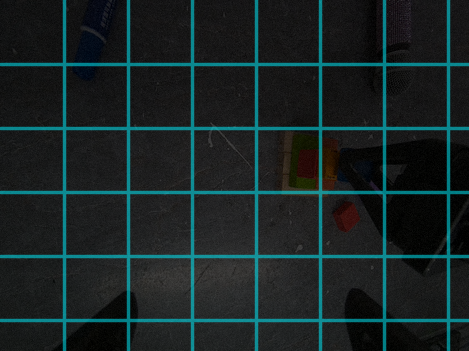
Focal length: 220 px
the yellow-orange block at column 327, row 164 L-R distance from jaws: right by 0.09m
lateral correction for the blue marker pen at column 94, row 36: left
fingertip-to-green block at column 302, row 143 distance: 0.20m
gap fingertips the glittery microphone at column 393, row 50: 0.36m
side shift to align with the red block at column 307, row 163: right by 0.07m
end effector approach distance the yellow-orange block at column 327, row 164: 0.14m
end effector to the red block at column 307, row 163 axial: 0.16m
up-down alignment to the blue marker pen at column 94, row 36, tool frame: up by 0.11m
